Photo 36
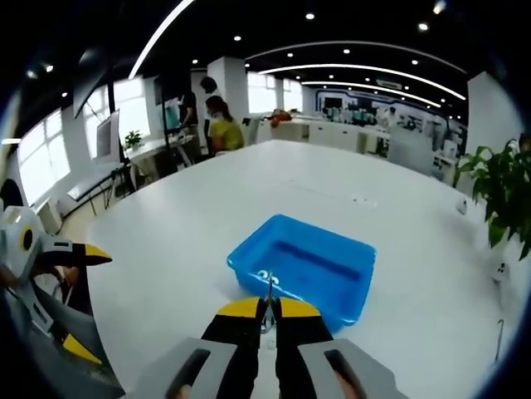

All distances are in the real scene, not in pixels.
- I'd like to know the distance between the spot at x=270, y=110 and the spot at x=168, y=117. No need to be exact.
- 4.7 m
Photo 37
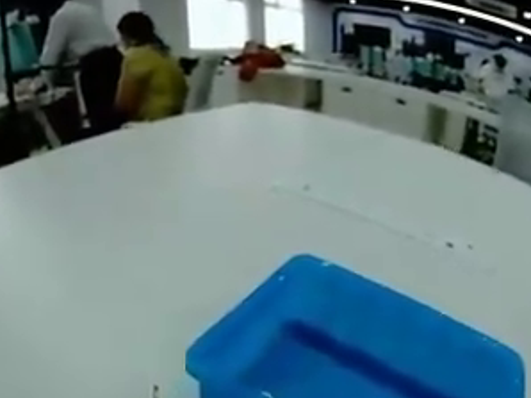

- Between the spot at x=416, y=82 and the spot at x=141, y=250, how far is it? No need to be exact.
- 5.5 m
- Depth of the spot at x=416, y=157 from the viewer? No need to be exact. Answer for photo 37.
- 0.7 m
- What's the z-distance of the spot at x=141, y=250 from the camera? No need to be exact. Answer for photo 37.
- 0.3 m
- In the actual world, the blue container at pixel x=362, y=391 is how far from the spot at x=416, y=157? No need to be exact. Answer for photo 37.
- 0.6 m
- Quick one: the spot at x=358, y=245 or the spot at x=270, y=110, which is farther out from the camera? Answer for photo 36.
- the spot at x=270, y=110
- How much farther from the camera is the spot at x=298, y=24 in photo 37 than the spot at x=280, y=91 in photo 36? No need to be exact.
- 1.0 m
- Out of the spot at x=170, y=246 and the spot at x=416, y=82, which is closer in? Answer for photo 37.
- the spot at x=170, y=246
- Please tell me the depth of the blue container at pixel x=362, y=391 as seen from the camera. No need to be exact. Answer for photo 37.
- 0.2 m
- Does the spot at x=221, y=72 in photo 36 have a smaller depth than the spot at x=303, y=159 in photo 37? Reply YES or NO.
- NO
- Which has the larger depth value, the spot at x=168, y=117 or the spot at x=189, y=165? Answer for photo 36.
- the spot at x=189, y=165
